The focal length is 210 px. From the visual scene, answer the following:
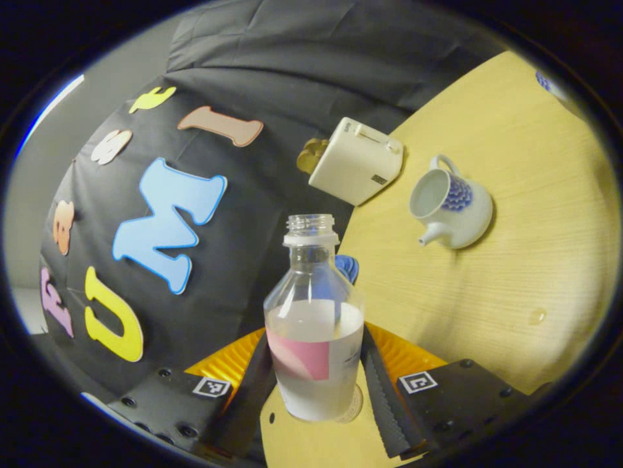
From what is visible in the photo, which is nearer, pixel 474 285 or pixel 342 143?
pixel 474 285

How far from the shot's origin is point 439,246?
0.782ft

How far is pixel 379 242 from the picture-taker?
16.16 inches

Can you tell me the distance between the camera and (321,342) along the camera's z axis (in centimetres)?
9.5

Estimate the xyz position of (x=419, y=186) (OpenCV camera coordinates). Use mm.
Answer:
(115, -57, 195)

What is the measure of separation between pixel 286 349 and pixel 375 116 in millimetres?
701

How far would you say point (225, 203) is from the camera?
532 millimetres

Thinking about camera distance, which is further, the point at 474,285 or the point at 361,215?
the point at 361,215

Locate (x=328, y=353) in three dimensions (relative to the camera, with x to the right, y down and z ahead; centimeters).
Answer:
(0.9, 7.3, 9.5)

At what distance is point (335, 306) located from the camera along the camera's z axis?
4.04 inches

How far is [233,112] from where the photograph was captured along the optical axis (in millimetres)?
594

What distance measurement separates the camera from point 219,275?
0.496 meters

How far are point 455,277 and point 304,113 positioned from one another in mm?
722

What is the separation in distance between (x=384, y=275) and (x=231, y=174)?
50.1 centimetres

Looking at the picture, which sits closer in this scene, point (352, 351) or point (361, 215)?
point (352, 351)

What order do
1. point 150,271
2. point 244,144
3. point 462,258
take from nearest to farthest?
point 462,258
point 150,271
point 244,144

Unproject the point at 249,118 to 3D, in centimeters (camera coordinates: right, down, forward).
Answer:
(-21.7, -46.2, 60.3)

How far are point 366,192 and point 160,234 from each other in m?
0.573

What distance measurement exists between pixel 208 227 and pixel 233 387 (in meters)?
0.520

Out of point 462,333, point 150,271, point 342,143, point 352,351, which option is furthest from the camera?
point 150,271

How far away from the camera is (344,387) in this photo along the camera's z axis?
0.103 m

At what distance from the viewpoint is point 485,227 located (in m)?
0.154

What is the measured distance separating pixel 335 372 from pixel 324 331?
0.037m
